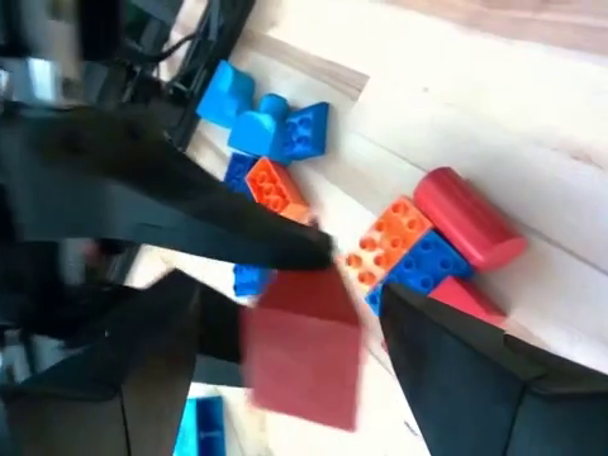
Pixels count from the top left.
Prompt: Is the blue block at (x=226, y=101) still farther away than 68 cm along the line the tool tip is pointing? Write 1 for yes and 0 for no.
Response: 0

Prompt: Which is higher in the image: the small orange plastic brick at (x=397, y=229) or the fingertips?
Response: The small orange plastic brick at (x=397, y=229) is higher in the image.

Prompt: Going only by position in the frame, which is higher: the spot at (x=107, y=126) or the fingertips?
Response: The spot at (x=107, y=126) is higher in the frame.

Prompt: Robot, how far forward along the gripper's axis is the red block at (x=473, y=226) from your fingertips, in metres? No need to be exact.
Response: That'd be 0.12 m.

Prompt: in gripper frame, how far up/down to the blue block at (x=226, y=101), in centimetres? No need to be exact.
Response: It's 4 cm up.

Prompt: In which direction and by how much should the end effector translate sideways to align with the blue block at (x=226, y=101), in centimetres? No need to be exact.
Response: It's 4 cm to the left.

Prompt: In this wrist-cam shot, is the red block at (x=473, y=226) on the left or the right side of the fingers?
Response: Hmm, right.

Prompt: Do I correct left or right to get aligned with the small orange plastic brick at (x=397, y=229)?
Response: Right, I think.

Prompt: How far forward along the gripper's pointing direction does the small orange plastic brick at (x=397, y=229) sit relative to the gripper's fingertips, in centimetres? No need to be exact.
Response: 15 cm or so.

